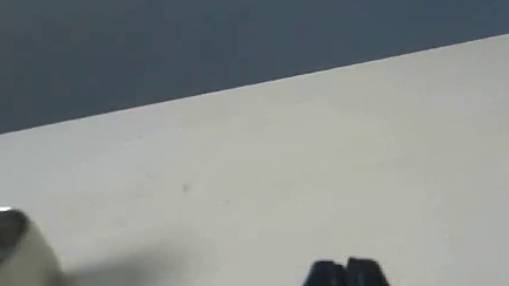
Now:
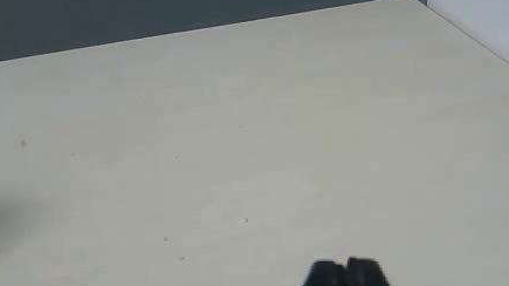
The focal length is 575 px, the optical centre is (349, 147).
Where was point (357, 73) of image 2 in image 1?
[496, 119]
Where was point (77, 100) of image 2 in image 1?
[230, 143]
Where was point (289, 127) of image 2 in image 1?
[428, 180]
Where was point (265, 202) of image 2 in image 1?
[406, 264]
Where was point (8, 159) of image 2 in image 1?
[174, 204]
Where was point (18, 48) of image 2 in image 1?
[175, 82]
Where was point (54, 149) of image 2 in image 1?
[212, 195]
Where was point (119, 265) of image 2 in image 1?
out of view
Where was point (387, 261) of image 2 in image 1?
out of view
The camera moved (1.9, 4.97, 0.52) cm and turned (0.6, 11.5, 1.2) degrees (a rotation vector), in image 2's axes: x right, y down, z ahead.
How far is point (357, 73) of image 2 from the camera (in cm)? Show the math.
Match in image 1: (496, 119)
Lens distortion: small
Without the rotation = (496, 119) rotated by (-0.6, -11.5, -1.2) degrees = (377, 124)
Parallax in y = 124 − 73 = 51 px
Pixels from centre = 124 − 147 = -23 px
Depth = (focal length × move down − pixels from centre × move ahead) ÷ parallax = (575 × 4.97 − (-23) × 0.52) ÷ 51 = (2857.75 − (-11.96)) ÷ 51 = 2869.71 ÷ 51 = 56.3 cm
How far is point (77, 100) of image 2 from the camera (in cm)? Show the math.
Match in image 1: (230, 143)
Lens distortion: small
Without the rotation = (230, 143) rotated by (-0.6, -11.5, -1.2) degrees = (103, 153)
Parallax in y = 153 − 100 = 53 px
Pixels from centre = 153 − 147 = 6 px
Depth = (focal length × move down − pixels from centre × move ahead) ÷ parallax = (575 × 4.97 − 6 × 0.52) ÷ 53 = (2857.75 − 3.12) ÷ 53 = 2854.63 ÷ 53 = 53.9 cm
